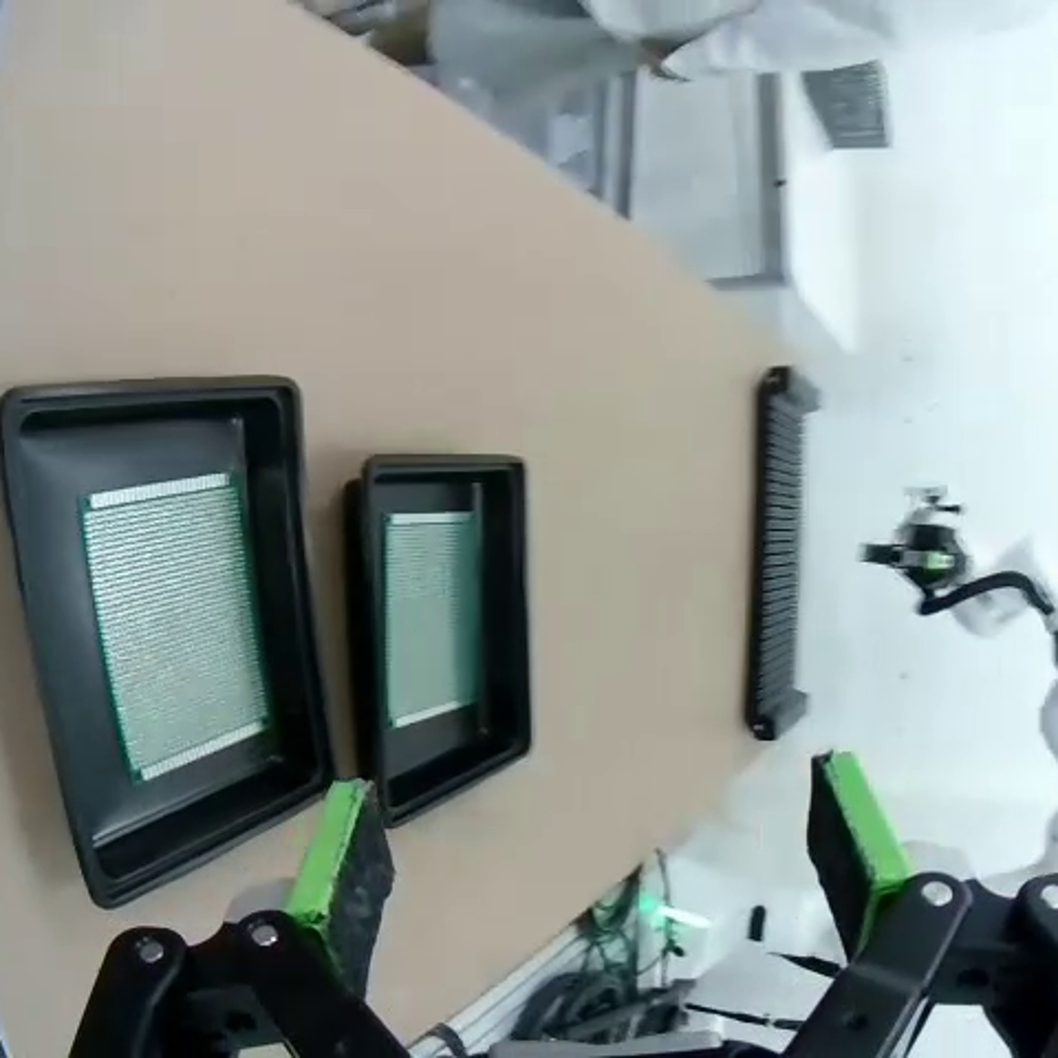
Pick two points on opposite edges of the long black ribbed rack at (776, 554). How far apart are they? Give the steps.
True size ≈ 47.6 cm
Opposite edges: (774, 740), (787, 367)
Size in the image = sqrt((787 - 774)^2 + (740 - 367)^2) = 373 px
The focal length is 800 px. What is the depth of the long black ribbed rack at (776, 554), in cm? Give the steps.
Distance from the camera = focal length * true size / size in the image = 800 * 47.6 / 373 = 102.1 cm
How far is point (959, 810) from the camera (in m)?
1.940
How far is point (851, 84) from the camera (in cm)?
135.5
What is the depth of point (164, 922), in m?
0.281
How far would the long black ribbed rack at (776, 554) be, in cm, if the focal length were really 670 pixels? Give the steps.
Distance from the camera = focal length * true size / size in the image = 670 * 47.6 / 373 = 85.5 cm
